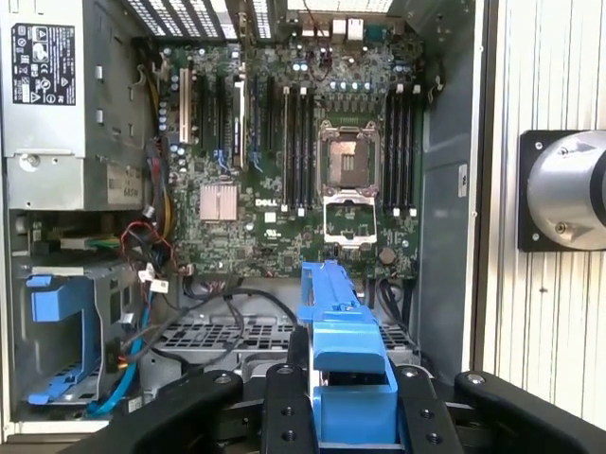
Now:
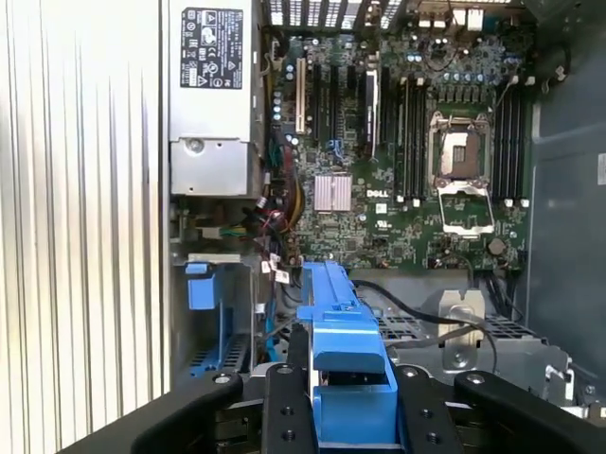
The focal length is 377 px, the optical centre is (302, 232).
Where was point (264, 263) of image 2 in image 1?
[141, 273]
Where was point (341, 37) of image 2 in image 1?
[228, 46]
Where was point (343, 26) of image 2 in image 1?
[226, 36]
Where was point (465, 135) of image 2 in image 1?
[353, 144]
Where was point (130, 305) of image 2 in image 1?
hidden
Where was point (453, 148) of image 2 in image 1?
[341, 156]
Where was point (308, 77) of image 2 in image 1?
[194, 87]
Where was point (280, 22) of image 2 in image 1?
[162, 32]
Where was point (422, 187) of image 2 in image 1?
[311, 196]
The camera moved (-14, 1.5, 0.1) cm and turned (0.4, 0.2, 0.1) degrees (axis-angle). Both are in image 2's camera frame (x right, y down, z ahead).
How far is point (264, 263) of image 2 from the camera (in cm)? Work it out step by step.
Same point in image 1: (141, 273)
Lens distortion: small
Without the rotation = (141, 273) rotated by (-0.4, -0.2, -0.1) degrees = (139, 276)
Parallax in x = 139 - 264 = -125 px
Pixels from centre = 139 - 302 = -163 px
Depth = (focal length * move right - pixels from centre * move ahead) / parallax = (377 * (-14) - (-163) * 0.1) / (-125) = (-5278 - (-16.3)) / (-125) = -5261.7 / (-125) = 42.1 cm
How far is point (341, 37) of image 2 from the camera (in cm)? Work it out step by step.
Same point in image 1: (228, 46)
Lens distortion: small
Without the rotation = (228, 46) rotated by (-0.4, -0.2, -0.1) degrees = (227, 49)
Parallax in x = 227 - 341 = -114 px
Pixels from centre = 227 - 302 = -75 px
Depth = (focal length * move right - pixels from centre * move ahead) / parallax = (377 * (-14) - (-75) * 0.1) / (-114) = (-5278 - (-7.5)) / (-114) = -5270.5 / (-114) = 46.2 cm
